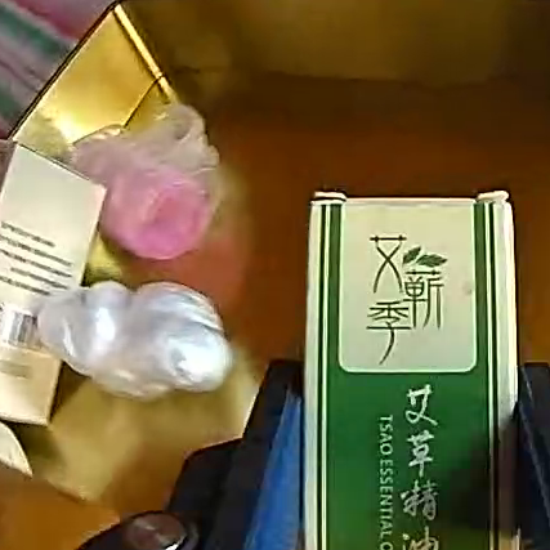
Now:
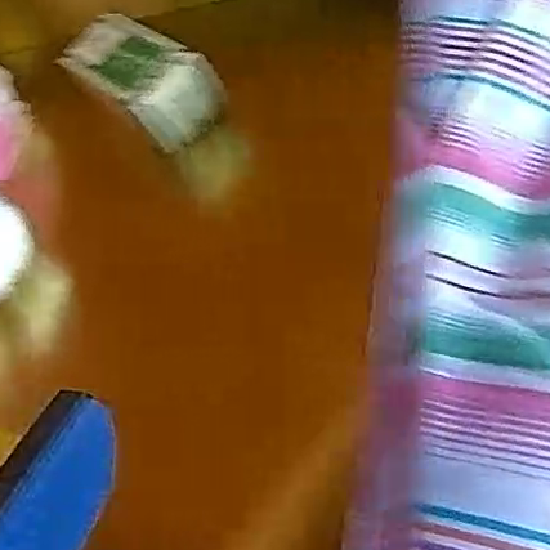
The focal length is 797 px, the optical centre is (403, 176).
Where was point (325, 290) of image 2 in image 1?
hidden
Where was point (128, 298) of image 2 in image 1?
hidden
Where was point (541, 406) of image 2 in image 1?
out of view
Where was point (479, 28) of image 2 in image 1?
out of view
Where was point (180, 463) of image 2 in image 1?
out of view
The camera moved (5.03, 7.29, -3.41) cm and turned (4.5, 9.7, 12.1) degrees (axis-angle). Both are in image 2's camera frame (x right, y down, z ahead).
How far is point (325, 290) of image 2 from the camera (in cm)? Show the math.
Same point in image 1: hidden, so can't triangulate
Depth ≈ 24.8 cm
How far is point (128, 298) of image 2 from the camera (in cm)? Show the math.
Same point in image 1: hidden, so can't triangulate
Depth ≈ 26.5 cm
